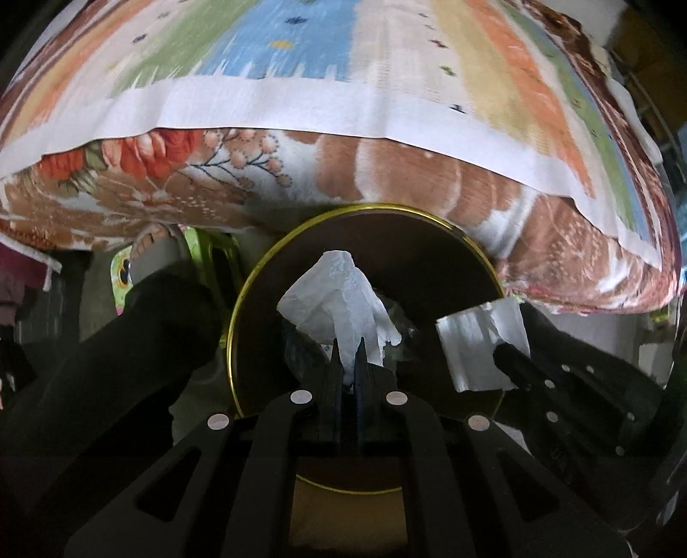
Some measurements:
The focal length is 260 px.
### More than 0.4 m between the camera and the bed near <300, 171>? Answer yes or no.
No

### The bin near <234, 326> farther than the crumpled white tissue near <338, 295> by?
The depth of the bin near <234, 326> exceeds that of the crumpled white tissue near <338, 295> by 0.050 m.

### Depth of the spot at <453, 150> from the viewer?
The camera is separated from the spot at <453, 150> by 0.162 m.

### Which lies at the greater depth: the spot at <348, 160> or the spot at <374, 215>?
Comparing the spot at <348, 160> with the spot at <374, 215>, the object at greater depth is the spot at <374, 215>.

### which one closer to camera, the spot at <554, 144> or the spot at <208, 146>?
Between the spot at <554, 144> and the spot at <208, 146>, the one closer to the camera is the spot at <208, 146>.

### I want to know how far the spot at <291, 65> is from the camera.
From the look of it, the spot at <291, 65> is 0.143 m from the camera.

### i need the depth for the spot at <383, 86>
The spot at <383, 86> is at a depth of 0.151 m.

